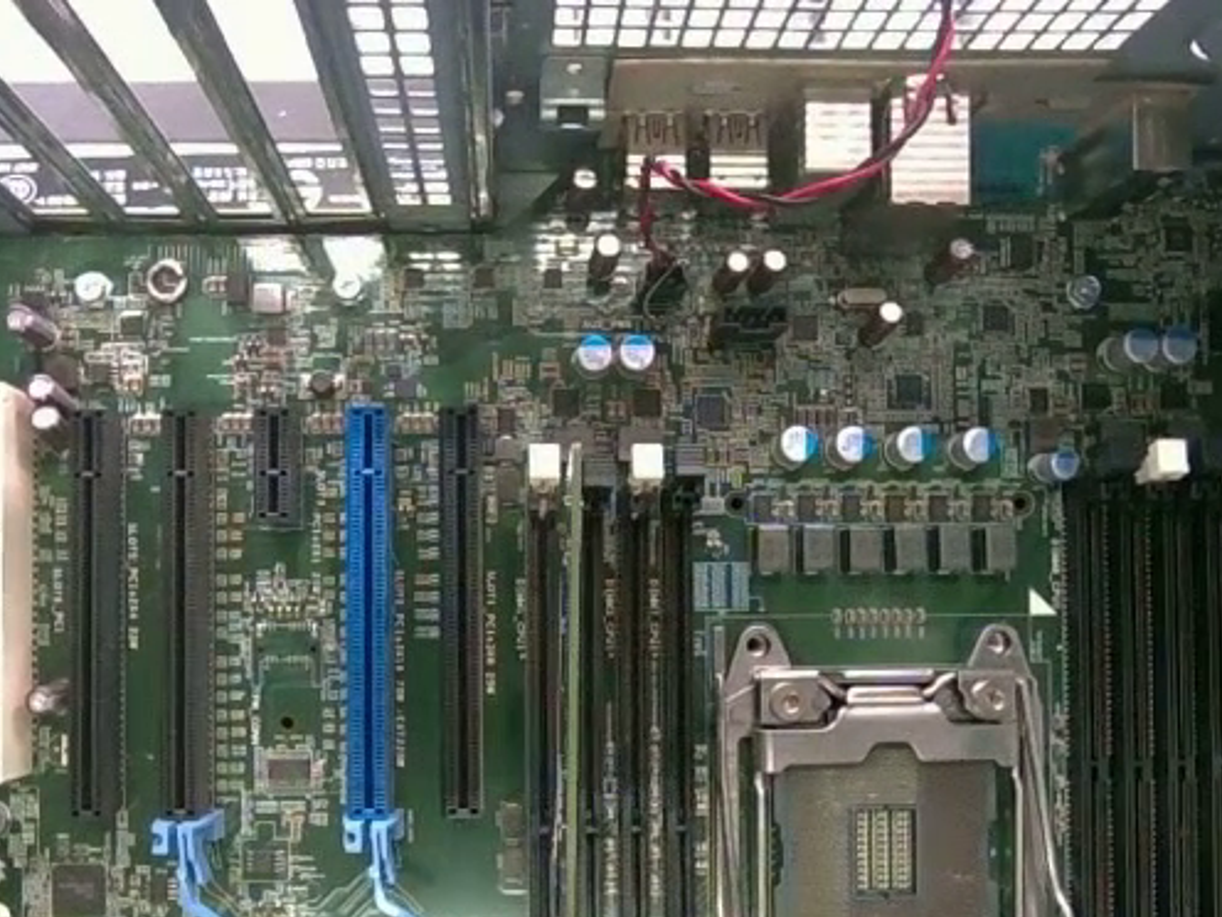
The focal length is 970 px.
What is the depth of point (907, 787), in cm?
22.0
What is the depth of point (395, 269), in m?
0.224
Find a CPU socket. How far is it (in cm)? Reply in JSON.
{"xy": [893, 905], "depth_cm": 22.0}
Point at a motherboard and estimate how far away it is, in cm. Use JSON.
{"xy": [420, 605], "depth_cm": 22.2}
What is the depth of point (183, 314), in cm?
22.3
